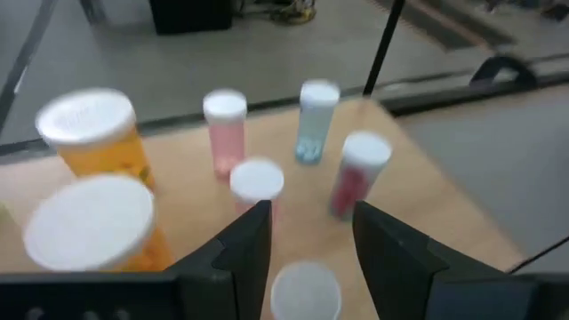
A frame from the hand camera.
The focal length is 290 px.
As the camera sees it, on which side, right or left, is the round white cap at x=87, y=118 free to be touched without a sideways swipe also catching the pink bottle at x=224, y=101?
left
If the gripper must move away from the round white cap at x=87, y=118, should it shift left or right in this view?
right
